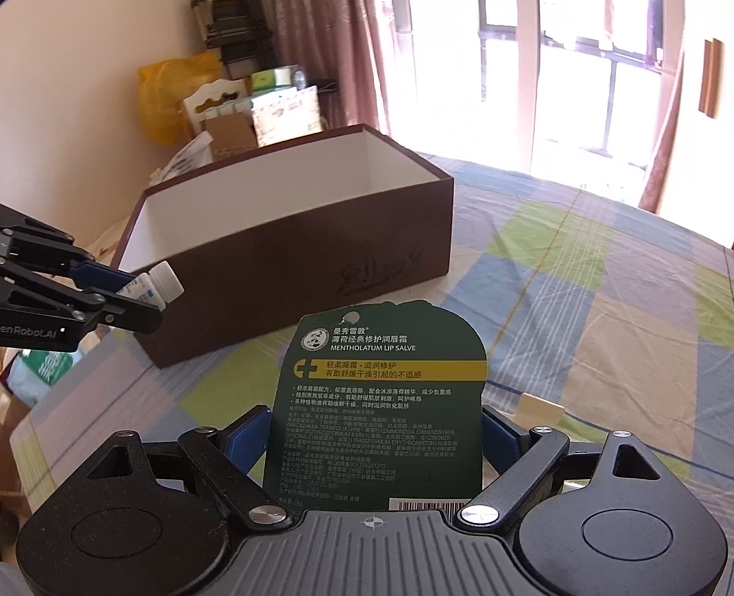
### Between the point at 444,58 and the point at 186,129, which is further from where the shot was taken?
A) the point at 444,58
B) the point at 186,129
A)

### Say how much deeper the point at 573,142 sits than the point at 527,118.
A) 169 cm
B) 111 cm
B)

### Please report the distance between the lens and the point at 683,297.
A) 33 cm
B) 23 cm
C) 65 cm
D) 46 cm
A)

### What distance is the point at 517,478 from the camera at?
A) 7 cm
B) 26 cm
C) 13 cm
A)

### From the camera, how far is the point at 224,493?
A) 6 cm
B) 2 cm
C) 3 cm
A)

